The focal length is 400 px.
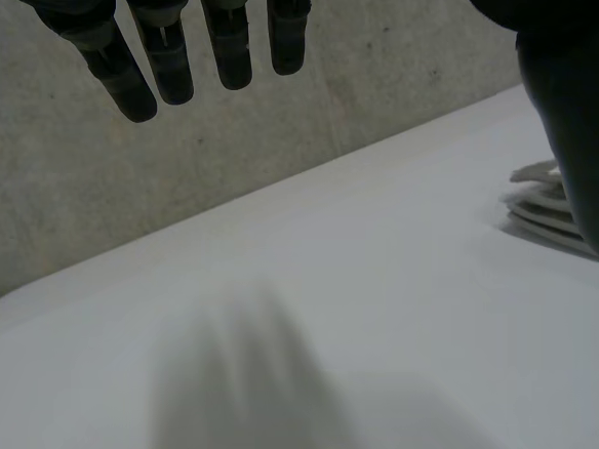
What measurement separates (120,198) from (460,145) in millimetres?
476

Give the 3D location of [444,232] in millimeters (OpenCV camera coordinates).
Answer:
(116, 6, 321)

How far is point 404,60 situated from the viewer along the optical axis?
67.8cm

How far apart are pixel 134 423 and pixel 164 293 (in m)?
0.163

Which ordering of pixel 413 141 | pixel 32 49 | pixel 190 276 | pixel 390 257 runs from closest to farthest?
pixel 390 257
pixel 190 276
pixel 32 49
pixel 413 141

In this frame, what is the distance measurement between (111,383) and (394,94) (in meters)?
0.606

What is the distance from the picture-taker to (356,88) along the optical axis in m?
0.661

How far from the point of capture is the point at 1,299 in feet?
1.740

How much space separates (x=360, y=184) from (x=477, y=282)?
26.4 cm

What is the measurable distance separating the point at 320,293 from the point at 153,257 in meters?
0.279

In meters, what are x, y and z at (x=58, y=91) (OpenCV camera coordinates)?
(-0.314, -0.174, 0.522)

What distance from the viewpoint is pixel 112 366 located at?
0.289 m

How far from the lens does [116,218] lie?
1.918 feet

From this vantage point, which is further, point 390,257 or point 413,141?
point 413,141

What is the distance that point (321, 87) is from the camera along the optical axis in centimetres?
64.0

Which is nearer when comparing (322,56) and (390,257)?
(390,257)

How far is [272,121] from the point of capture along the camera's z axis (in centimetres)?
62.7

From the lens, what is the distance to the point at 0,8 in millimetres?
481

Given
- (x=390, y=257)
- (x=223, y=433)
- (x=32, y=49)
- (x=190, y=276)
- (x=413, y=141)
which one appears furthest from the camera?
(x=413, y=141)

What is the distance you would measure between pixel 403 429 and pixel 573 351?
0.087 meters

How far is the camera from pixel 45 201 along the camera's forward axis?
549 mm

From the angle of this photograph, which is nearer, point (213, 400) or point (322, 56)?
point (213, 400)

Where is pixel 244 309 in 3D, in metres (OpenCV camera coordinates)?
(-0.042, 0.064, 0.307)
